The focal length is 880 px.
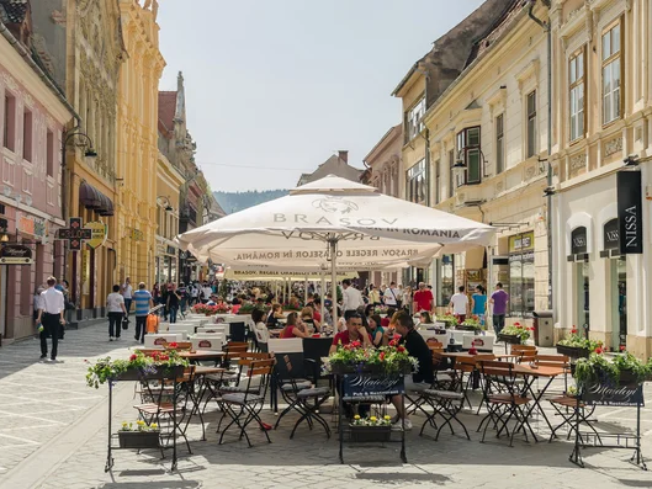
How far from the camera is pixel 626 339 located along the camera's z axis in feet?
57.1

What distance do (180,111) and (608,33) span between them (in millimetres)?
61292

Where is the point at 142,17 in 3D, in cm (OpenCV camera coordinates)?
(-1006, -1242, 4816)

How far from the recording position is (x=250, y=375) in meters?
8.98

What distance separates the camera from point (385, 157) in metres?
54.1

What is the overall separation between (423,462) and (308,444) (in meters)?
1.34

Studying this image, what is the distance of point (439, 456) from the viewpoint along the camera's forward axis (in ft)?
26.7

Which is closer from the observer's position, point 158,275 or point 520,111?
point 520,111

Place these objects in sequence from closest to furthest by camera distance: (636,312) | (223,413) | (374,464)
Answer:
1. (374,464)
2. (223,413)
3. (636,312)

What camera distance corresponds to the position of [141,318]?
77.2 feet

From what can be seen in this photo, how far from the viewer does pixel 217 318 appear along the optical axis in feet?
61.1

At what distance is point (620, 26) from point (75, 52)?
734 inches

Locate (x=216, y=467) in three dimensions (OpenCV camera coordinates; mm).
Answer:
(-951, 1934, 7632)

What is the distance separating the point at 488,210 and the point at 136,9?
24.8 m

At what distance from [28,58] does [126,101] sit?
21943 millimetres

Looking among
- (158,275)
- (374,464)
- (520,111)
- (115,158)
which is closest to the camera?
(374,464)

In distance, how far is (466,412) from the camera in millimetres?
10823

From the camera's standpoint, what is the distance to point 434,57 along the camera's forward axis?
3841 centimetres

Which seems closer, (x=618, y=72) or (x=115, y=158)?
(x=618, y=72)

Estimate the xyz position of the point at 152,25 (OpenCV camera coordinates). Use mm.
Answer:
(-10142, -12803, 51318)

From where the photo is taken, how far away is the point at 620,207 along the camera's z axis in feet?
55.8

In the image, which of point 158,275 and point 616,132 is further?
point 158,275

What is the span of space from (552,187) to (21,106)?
44.6ft
